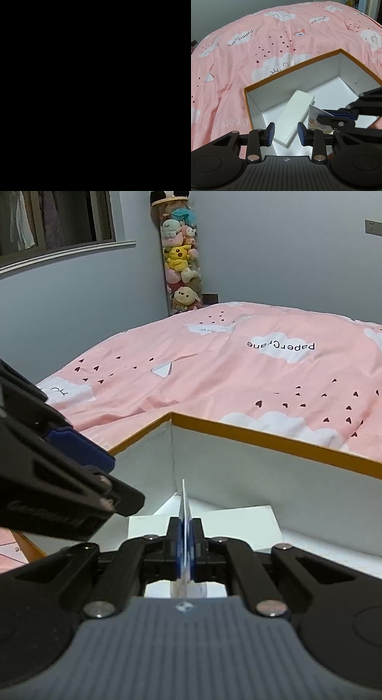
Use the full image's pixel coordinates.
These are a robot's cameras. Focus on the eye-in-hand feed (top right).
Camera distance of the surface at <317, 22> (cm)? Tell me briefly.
The surface at <317, 22> sits about 60.4 cm away.
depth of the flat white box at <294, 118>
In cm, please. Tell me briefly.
Around 28.7 cm.
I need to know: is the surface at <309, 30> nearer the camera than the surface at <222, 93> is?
No
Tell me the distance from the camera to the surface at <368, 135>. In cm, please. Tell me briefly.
8.7 cm from the camera.
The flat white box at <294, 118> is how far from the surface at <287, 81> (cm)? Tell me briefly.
About 9.8 cm.
